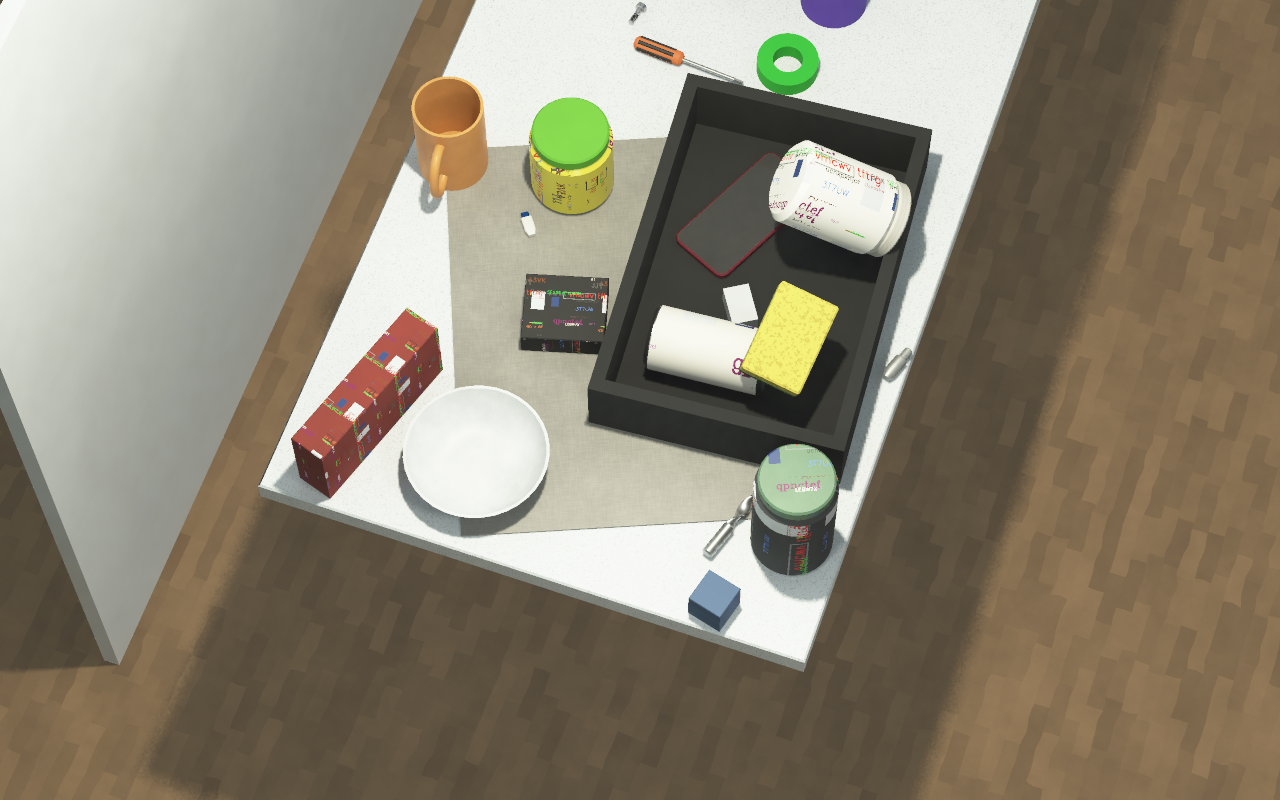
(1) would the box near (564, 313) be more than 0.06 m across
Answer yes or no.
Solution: yes
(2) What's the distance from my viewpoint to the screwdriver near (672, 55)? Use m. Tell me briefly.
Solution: 3.38 m or so.
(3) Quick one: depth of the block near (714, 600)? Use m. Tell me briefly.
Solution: I'd estimate 3.08 m.
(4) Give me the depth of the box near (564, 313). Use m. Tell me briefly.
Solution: I'd say 3.23 m.
